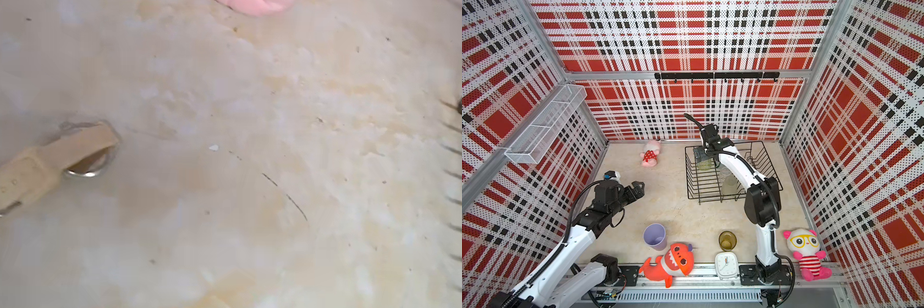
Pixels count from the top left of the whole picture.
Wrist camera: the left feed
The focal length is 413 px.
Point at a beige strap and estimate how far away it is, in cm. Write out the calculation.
Location: (44, 170)
Opposite edges: (36, 146), (55, 188)
Apparent span = √((55 − 36)² + (188 − 146)²) = 46 px
Actual span ≈ 2.3 cm
Distance = focal length × actual span / apparent span = 413 × 2.3 / 46 = 20.6 cm
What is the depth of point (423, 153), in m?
0.399
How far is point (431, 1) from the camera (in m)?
0.496
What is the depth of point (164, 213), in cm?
26.6
